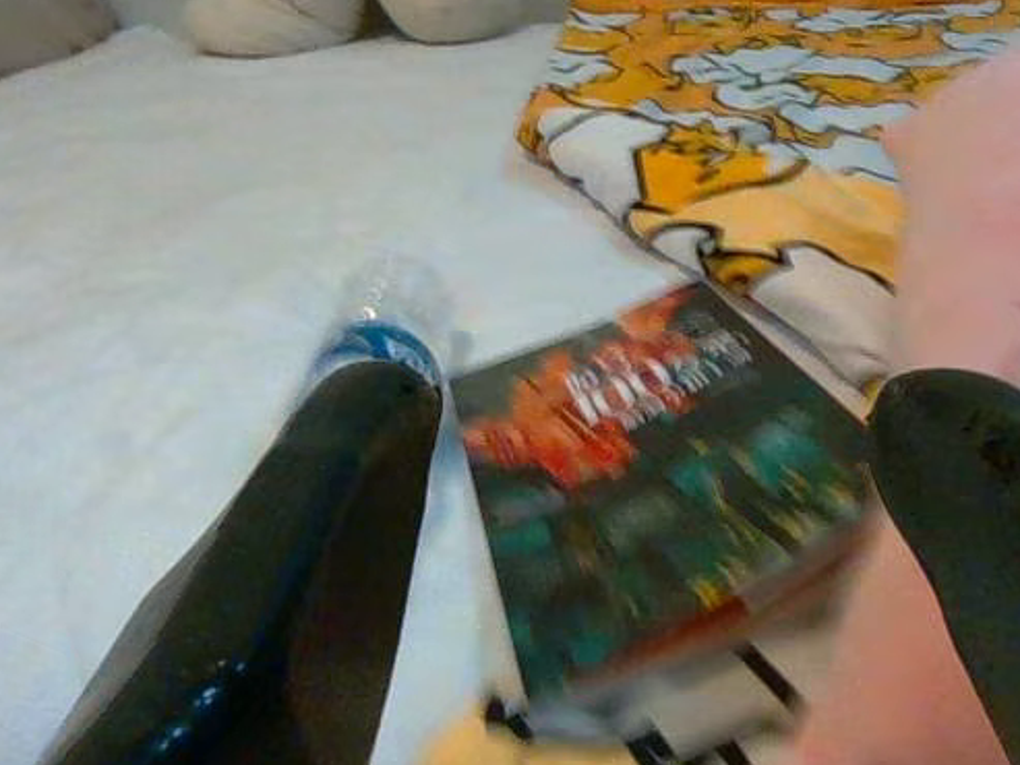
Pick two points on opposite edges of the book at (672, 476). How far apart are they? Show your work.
Actual size ≈ 14.0 cm
Edge pixels: (491, 545), (847, 410)
Size in pixels = √((847 - 491)² + (545 - 410)²) = 381 px
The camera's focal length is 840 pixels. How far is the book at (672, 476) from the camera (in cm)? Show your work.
Depth = focal length · actual size / size in pixels = 840 · 14.0 / 381 = 30.9 cm
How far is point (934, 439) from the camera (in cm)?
9.0
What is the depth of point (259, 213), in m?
0.65
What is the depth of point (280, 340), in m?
0.48
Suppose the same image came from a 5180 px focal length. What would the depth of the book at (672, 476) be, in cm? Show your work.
Depth = focal length · actual size / size in pixels = 5180 · 14.0 / 381 = 190.3 cm
